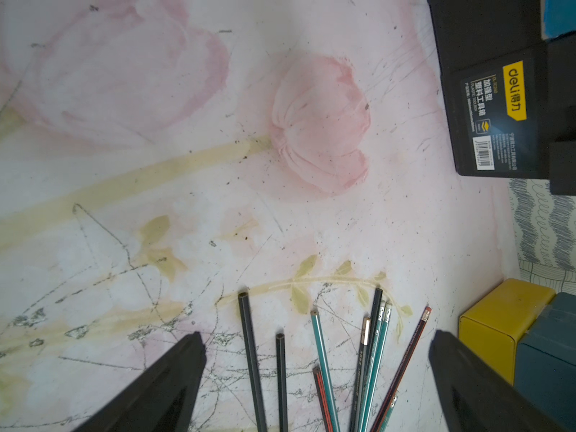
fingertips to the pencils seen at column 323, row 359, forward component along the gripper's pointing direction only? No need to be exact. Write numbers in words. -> eighty-one millimetres
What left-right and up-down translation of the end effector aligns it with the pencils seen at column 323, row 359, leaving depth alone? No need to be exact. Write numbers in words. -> right: five millimetres / down: one hundred thirty millimetres
